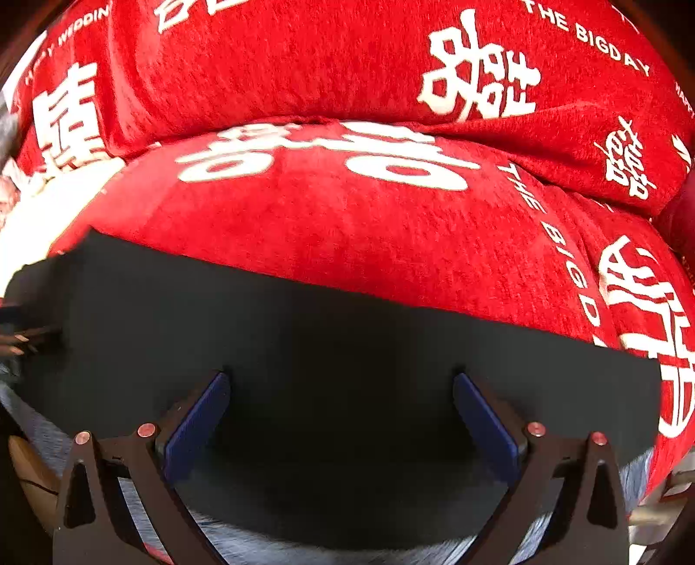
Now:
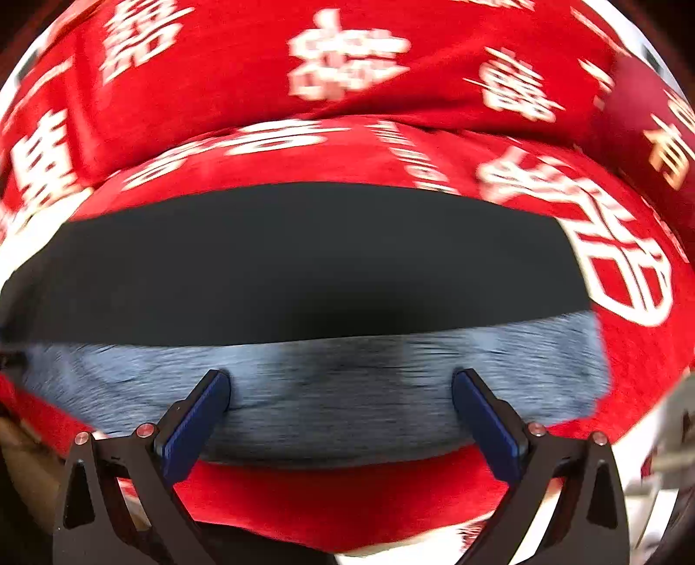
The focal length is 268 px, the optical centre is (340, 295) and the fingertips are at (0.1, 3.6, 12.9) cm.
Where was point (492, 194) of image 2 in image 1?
[608, 297]
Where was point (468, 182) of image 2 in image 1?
[590, 273]
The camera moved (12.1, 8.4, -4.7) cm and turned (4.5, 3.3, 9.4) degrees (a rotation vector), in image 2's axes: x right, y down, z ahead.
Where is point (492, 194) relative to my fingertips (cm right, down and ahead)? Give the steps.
Match in image 1: (608, 297)
Lens distortion: too large to triangulate
Depth by eye: about 25.4 cm
Right of the camera: about 17.3 cm
Down from the camera: about -11.5 cm
Offset = (right, down, depth) - fingertips = (17.3, -11.5, 25.4) - (0.1, 3.6, 12.9) = (17.2, -15.1, 12.5) cm
Between the fingers? no
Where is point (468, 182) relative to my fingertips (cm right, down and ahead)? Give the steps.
Match in image 1: (590, 273)
Lens distortion: too large to triangulate
Depth by eye: about 26.1 cm
Right of the camera: about 14.6 cm
Down from the camera: about -13.0 cm
Offset = (right, down, depth) - fingertips = (14.6, -13.0, 26.1) - (0.1, 3.6, 12.9) = (14.5, -16.6, 13.2) cm
Between the fingers? no
